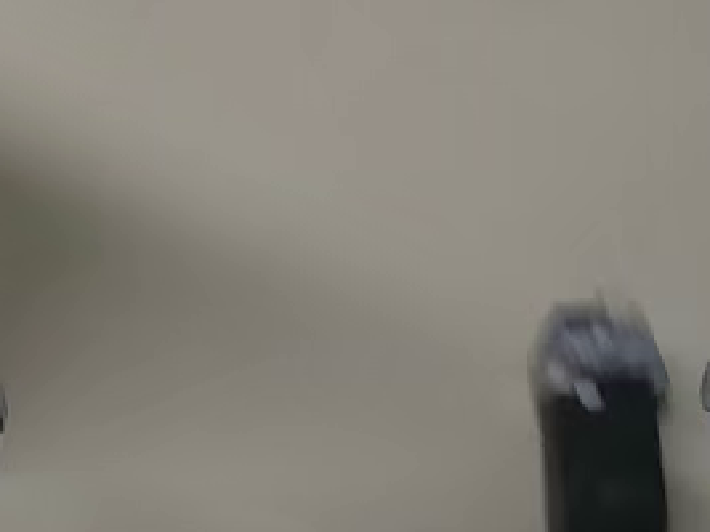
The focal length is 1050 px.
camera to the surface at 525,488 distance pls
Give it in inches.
5.7 in.

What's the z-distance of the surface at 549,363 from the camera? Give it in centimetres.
15.0 cm.

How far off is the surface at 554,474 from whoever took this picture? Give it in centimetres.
13.9 cm.

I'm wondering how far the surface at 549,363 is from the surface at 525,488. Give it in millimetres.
18 mm.

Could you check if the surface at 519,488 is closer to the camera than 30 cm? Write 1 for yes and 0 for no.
1

